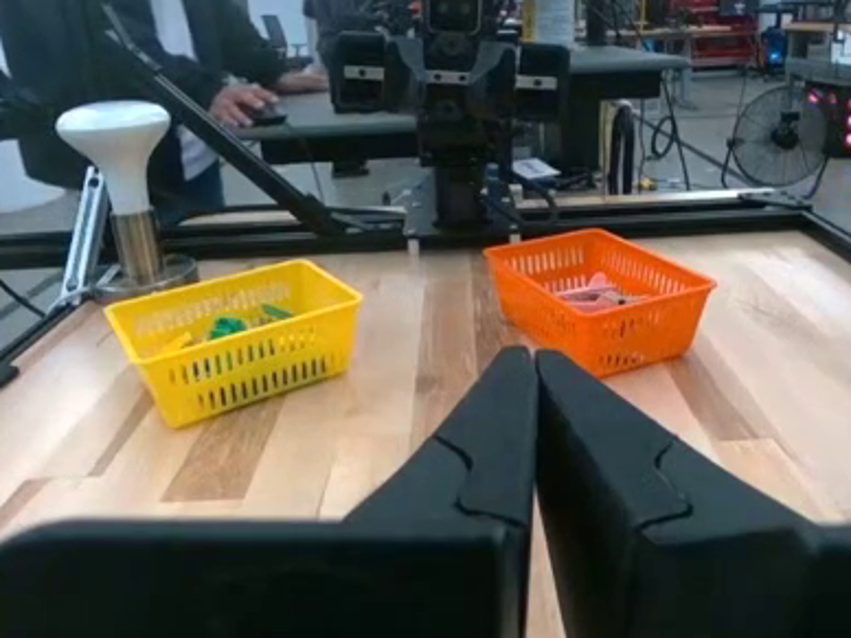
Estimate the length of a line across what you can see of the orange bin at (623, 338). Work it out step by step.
Actual size ~ 17.5 cm
Opposite edges: (485, 251), (691, 344)
Apparent size = sqrt((691 - 485)**2 + (344 - 251)**2) = 226 px
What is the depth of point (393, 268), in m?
0.716
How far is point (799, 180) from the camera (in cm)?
405.9
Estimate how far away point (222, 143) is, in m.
0.724
